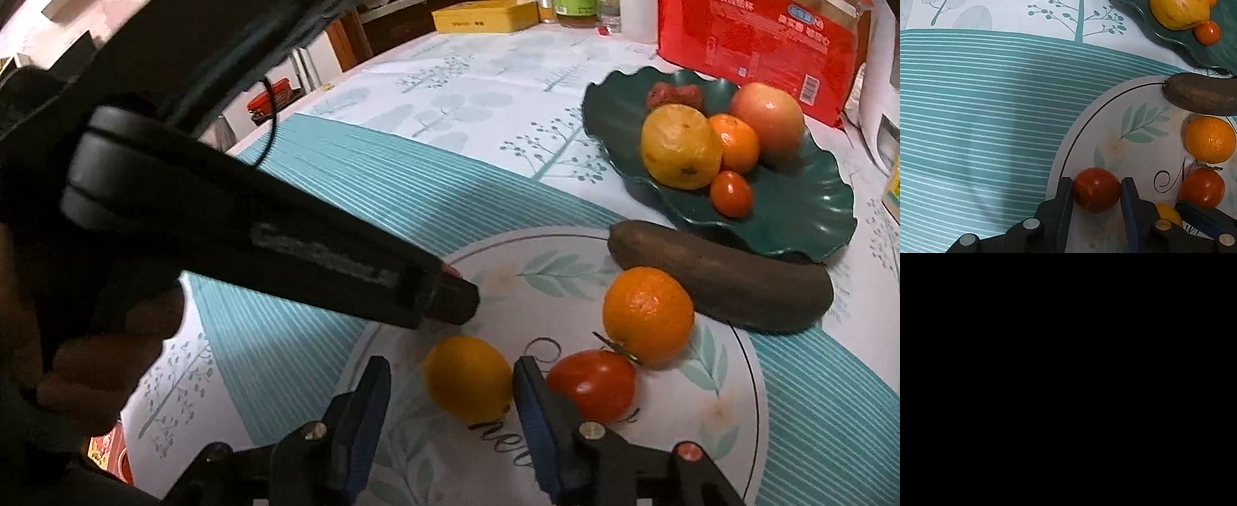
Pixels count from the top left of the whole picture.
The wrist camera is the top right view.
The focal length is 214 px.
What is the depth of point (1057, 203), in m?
0.095
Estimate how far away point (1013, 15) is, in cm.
14.2
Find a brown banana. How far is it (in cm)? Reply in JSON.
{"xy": [1214, 95], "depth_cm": 14.2}
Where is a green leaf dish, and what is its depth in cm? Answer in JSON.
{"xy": [1229, 47], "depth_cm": 19.2}
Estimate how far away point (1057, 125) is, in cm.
13.6
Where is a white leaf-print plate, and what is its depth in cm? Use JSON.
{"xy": [1094, 132], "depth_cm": 14.1}
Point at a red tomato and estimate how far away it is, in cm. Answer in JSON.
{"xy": [1096, 190], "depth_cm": 11.0}
